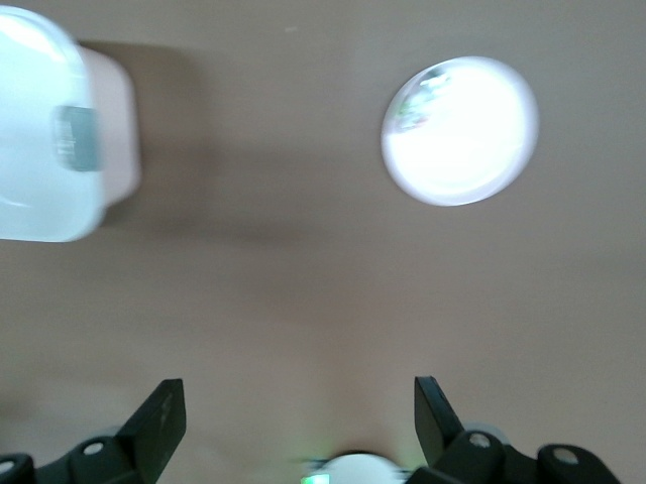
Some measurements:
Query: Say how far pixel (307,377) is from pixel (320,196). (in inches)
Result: 12.3
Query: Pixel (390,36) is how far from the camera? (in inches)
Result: 19.2
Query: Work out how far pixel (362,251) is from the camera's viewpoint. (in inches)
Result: 22.8
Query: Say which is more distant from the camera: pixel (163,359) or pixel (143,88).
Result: pixel (163,359)
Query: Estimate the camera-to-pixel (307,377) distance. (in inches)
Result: 25.9
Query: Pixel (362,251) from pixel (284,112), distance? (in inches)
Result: 8.9
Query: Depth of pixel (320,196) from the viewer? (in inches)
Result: 22.0
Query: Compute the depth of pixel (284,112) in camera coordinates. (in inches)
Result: 20.8
